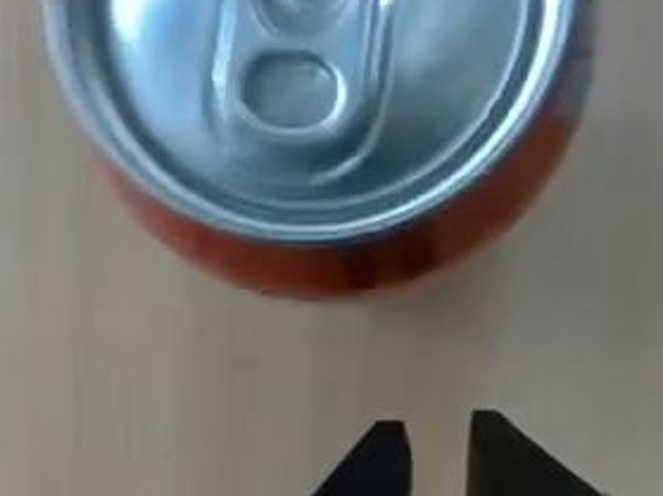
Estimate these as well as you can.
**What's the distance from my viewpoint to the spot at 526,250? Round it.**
Its depth is about 9 in.

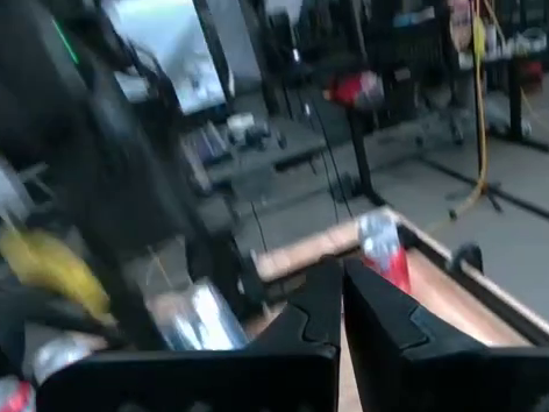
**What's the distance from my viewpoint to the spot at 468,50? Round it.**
Its depth is about 93 in.

